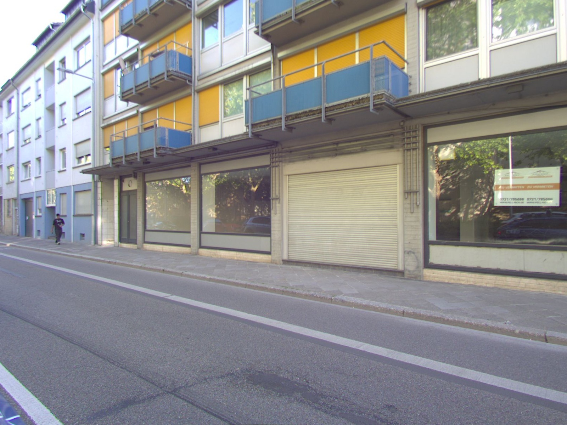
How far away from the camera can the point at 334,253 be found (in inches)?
372

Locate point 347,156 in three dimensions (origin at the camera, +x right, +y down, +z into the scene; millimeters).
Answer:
(1619, -1415, 9171)

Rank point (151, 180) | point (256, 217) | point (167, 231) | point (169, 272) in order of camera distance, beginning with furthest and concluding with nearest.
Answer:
1. point (256, 217)
2. point (151, 180)
3. point (167, 231)
4. point (169, 272)

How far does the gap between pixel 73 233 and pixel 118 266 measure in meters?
10.8

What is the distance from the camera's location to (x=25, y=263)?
1220 centimetres

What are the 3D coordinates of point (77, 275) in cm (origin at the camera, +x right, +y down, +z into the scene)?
(-577, 172, 959)

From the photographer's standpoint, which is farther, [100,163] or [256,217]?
[256,217]

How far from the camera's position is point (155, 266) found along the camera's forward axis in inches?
429

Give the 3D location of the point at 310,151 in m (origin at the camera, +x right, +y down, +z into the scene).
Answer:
(0.73, -1.64, 9.74)

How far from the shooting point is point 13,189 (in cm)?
2870

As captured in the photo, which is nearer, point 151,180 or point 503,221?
point 151,180

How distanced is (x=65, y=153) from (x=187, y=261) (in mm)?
14748

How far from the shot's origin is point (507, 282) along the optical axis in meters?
7.06

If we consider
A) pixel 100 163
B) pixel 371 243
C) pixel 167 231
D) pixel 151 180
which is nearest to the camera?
pixel 371 243

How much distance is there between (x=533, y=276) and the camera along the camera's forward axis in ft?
22.4

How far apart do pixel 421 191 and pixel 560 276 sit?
9.26ft

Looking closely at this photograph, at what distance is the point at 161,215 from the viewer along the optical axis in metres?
16.2

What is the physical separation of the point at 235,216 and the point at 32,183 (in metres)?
17.2

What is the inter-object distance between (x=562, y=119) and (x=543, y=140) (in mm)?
1145

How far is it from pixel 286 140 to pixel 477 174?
685cm

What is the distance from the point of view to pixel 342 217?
927 centimetres

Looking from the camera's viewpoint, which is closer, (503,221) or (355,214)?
(355,214)

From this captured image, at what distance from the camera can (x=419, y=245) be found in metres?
7.98
